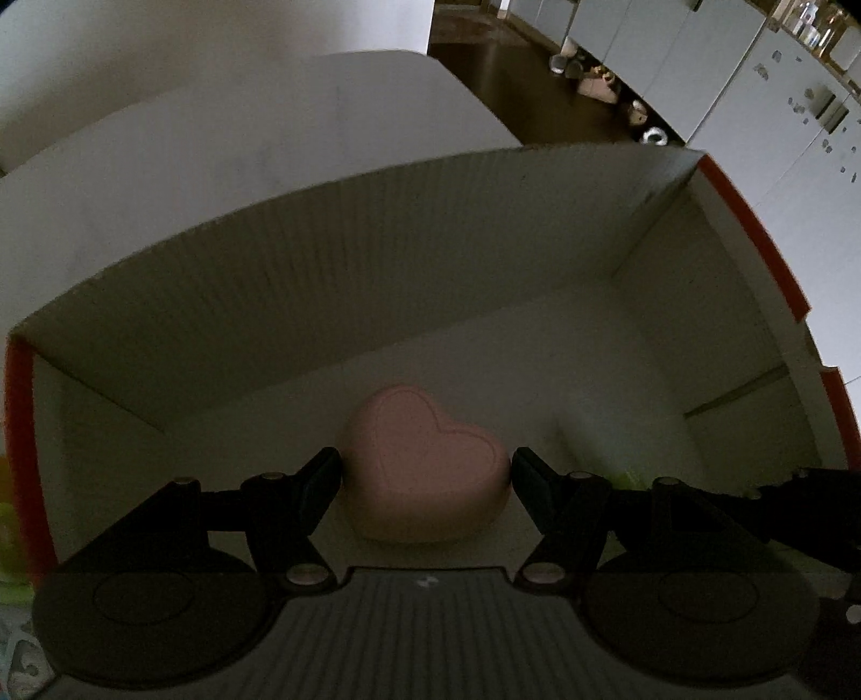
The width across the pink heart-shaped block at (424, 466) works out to 6.1 cm.
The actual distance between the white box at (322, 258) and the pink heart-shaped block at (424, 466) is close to 7.9 cm.
